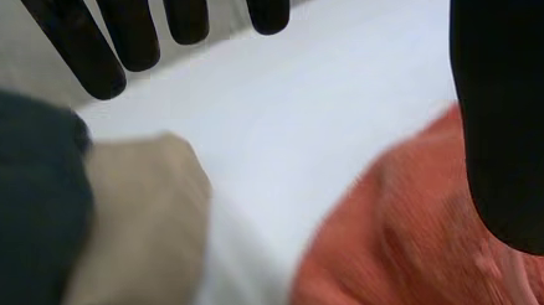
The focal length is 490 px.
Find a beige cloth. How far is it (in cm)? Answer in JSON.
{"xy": [138, 272], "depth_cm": 25.8}
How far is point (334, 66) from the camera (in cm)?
47.3
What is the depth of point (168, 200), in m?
0.292
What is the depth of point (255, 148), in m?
0.391
